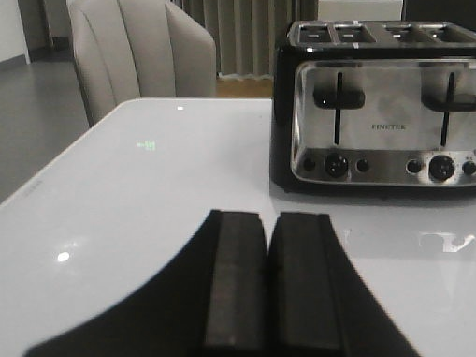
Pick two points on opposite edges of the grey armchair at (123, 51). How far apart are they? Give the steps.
True span: about 46.7 cm
Endpoints: (74, 63), (208, 31)
Span in the image = sqrt((208 - 74)^2 + (63 - 31)^2) = 138 px
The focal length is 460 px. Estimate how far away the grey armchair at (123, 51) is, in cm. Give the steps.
Depth = focal length * true span / span in the image = 460 * 46.7 / 138 = 155.7 cm
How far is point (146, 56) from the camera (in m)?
1.546
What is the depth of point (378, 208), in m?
0.520
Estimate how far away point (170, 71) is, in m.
1.617
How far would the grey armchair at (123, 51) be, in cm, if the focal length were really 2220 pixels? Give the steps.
Depth = focal length * true span / span in the image = 2220 * 46.7 / 138 = 751.3 cm
